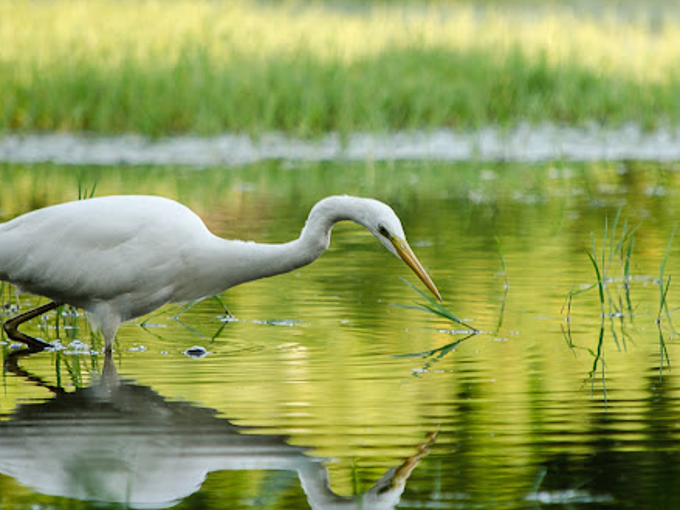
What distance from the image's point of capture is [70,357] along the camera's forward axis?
1534 cm

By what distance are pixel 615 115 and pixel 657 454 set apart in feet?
86.6

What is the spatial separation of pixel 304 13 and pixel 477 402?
37999 millimetres

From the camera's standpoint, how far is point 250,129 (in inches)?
1405

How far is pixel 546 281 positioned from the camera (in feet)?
62.0

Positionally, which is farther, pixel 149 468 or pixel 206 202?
pixel 206 202

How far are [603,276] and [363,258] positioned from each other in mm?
2767

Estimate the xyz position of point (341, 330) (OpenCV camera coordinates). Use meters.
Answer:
(0.01, 0.37, 15.96)

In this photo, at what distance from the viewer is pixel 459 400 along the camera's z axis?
12974 mm

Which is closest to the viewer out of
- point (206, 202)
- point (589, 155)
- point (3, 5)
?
point (206, 202)

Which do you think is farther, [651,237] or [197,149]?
[197,149]

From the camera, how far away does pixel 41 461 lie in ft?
36.4

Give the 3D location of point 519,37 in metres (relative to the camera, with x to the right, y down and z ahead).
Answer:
(2.36, -2.85, 42.94)

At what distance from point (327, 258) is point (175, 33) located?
2052 centimetres

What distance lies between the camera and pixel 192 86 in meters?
36.8

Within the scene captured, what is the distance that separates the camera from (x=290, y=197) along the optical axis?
27581mm

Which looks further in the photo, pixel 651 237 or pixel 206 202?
pixel 206 202

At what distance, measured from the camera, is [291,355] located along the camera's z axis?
14.7 meters

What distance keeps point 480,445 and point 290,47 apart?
97.7 ft

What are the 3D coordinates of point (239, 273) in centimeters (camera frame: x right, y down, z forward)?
(-45, 8, 1457)

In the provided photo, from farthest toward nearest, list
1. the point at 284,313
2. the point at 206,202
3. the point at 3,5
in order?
1. the point at 3,5
2. the point at 206,202
3. the point at 284,313

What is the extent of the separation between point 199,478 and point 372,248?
12022 millimetres

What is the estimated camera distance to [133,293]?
14790 mm
